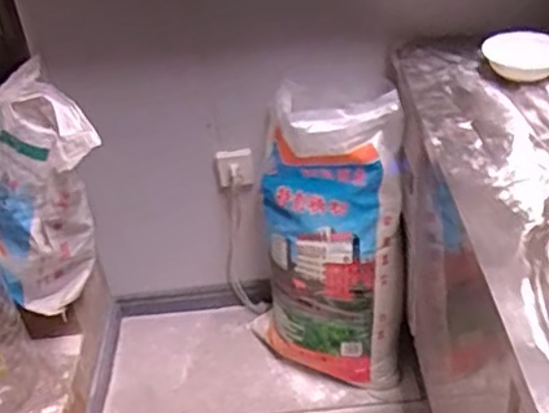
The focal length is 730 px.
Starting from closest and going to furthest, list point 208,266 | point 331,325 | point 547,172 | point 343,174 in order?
point 547,172, point 343,174, point 331,325, point 208,266

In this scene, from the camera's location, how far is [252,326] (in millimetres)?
2059

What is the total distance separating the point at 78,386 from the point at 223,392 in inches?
14.77

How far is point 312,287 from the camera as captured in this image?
1.789 metres

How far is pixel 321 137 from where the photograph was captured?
1564 millimetres

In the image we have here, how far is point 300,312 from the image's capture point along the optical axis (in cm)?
181.4

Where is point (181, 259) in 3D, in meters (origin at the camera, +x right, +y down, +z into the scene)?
(-0.261, 0.147, 2.061)

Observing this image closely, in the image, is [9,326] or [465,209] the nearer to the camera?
[465,209]

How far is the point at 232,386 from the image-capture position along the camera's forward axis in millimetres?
1916

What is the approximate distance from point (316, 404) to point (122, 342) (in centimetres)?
60.0

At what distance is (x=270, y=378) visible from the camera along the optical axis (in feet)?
6.322

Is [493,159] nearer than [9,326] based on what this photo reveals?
Yes

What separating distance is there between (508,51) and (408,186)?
353 mm

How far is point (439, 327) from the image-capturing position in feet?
5.755

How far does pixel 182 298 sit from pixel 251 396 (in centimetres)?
39.4

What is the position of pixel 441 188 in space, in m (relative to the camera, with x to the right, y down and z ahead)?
(0.369, -0.039, 1.606)

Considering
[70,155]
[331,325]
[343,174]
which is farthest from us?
[331,325]

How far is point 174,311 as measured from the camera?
2.167 meters

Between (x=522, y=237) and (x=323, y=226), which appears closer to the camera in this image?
(x=522, y=237)

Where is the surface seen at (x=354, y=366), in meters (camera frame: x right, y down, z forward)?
(0.202, 0.403, 1.822)

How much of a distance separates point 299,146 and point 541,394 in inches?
35.63

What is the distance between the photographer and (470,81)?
1.485 m

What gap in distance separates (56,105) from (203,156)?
46.6 centimetres
